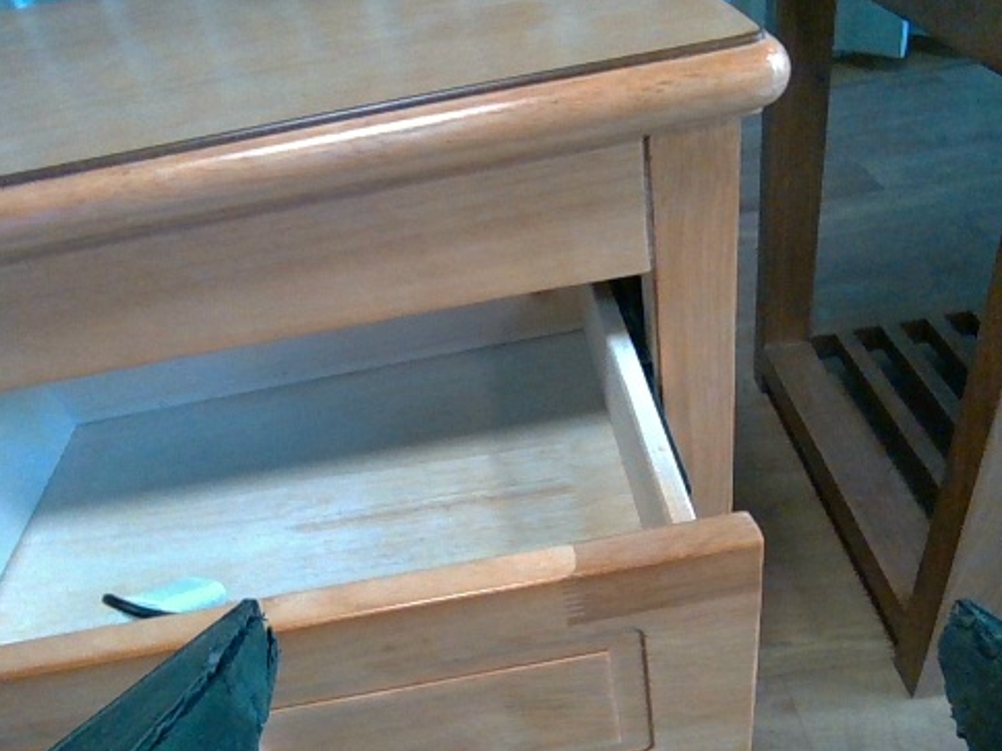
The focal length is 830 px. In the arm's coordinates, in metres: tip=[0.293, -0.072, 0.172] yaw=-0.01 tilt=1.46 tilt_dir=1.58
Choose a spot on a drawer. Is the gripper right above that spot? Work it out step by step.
Drawer: at (460, 685)
Spot straight below the gripper: below the picture
Offset right in the picture ≈ -0.056 m
Offset up in the picture ≈ 0.110 m
Picture right, in the arm's axes = (cos(yaw), sin(yaw)) = (cos(-0.01), sin(-0.01)) = (1.000, -0.010)
Picture up, in the arm's axes = (-sin(yaw), cos(yaw)) = (0.010, 1.000)
Move = offset right × picture right + offset up × picture up = -0.056 × (1.000, -0.010) + 0.110 × (0.010, 1.000) = (-0.055, 0.111) m
Target = tip + move = (0.293, -0.072) + (-0.055, 0.111) = (0.238, 0.039) m
Length of the move = √((-0.055)² + 0.111²) = 0.124 m
Lined up (within 0.02 m)? 0.124 ≥ 0.02, so no
